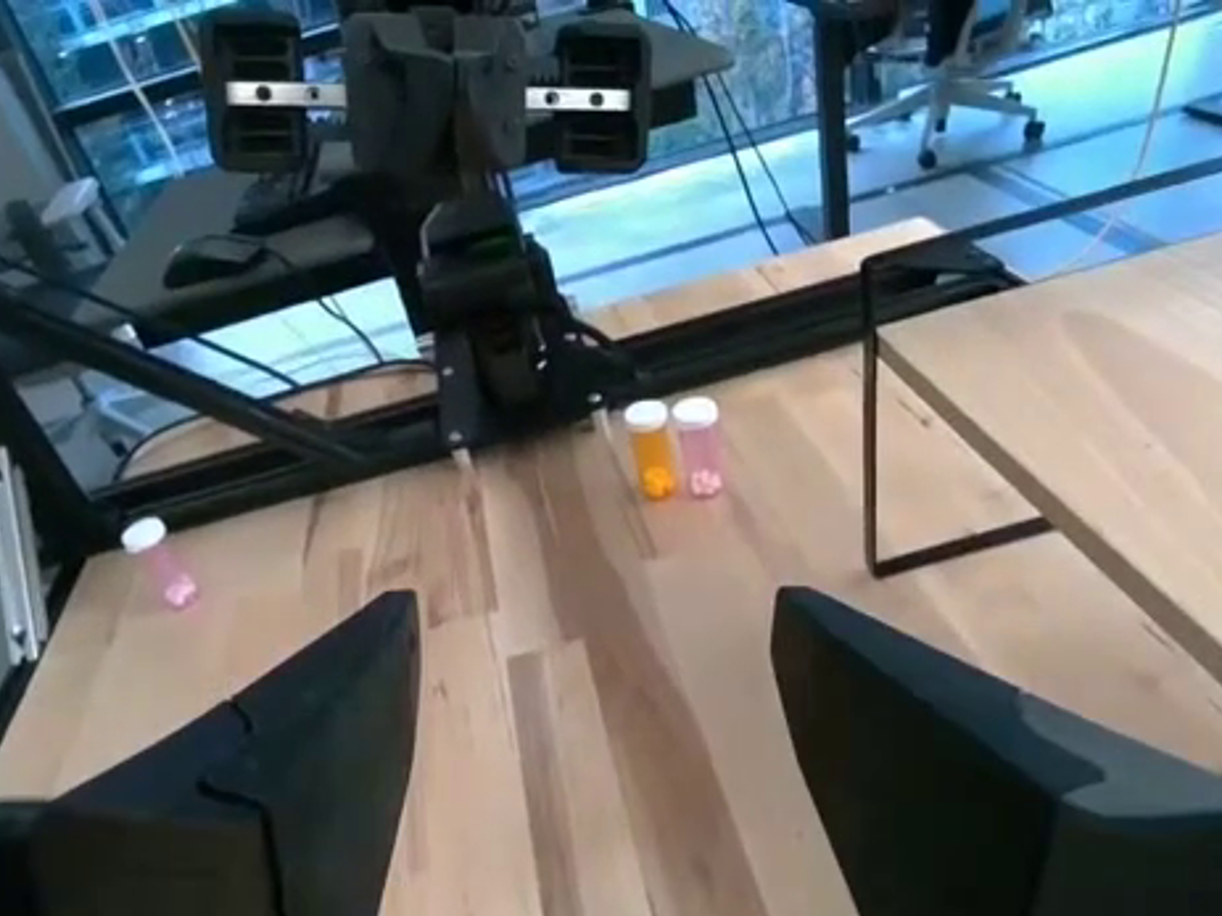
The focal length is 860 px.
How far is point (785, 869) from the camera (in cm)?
34.1
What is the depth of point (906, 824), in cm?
7.6
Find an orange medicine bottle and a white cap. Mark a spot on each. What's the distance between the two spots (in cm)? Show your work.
Orange medicine bottle: pixel (645, 413), depth ≈ 53.0 cm
White cap: pixel (146, 531), depth ≈ 55.0 cm
Offset across the image ≈ 32.7 cm
Depth offset = 55.0 − 53.0 = 2.0 cm
Straight-line distance = √(offset across the image² + depth offset²) = √(32.7² + 2.0²) = 32.8 cm
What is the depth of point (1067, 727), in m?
0.069
